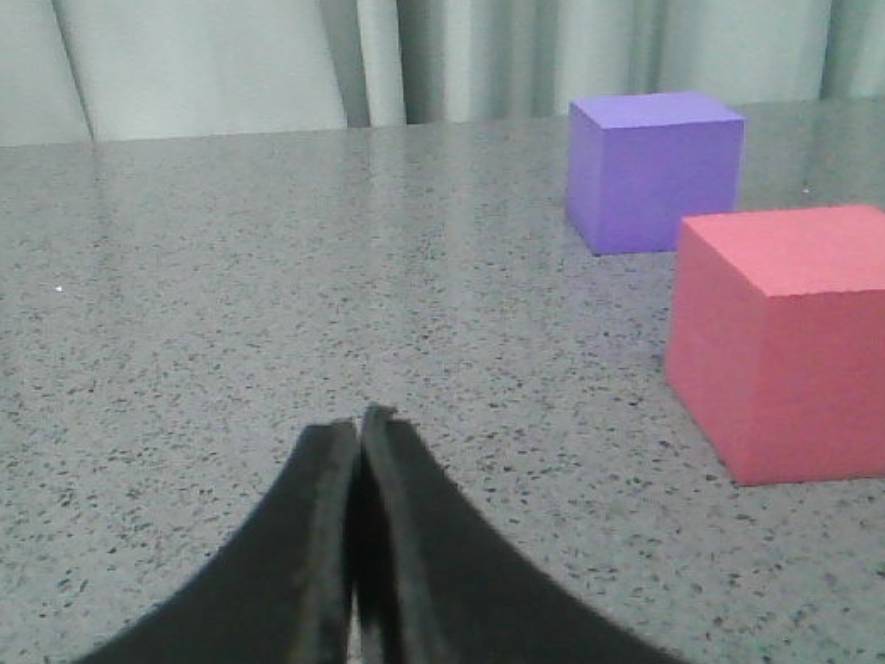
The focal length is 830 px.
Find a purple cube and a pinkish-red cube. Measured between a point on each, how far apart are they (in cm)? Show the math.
Purple cube: pixel (652, 159), depth ≈ 36.4 cm
Pinkish-red cube: pixel (782, 353), depth ≈ 21.6 cm
Offset in the image plane ≈ 7.4 cm
Depth offset = 36.4 - 21.6 = 14.8 cm
Distance = sqrt(offset in the image plane^2 + depth offset^2) = sqrt(7.4^2 + 14.8^2) = 16.5 cm
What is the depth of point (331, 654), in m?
0.072
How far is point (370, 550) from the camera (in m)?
0.101
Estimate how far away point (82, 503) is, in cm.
24.4
